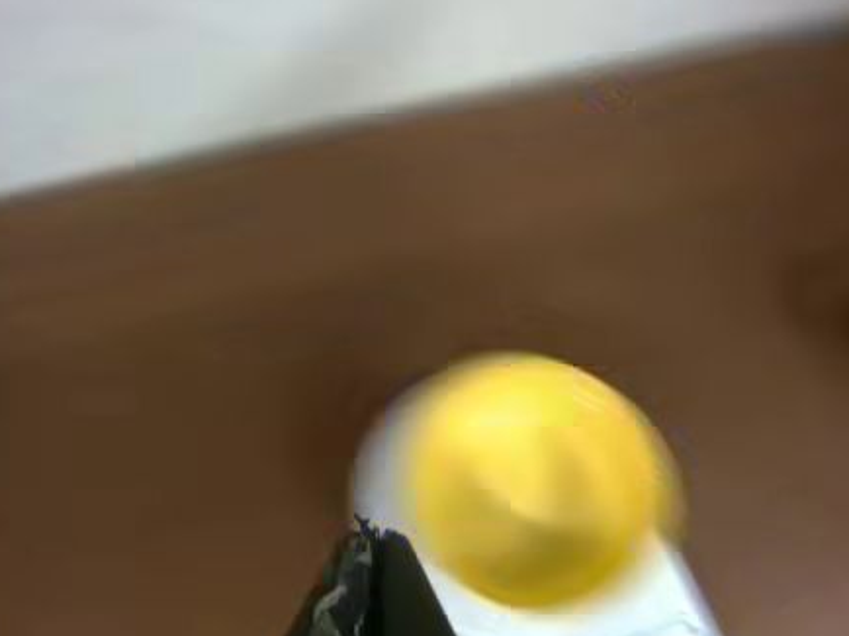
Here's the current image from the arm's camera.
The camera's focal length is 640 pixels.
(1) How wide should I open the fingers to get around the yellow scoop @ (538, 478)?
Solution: 4.8 inches
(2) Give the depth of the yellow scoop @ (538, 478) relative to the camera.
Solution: 13.0 inches
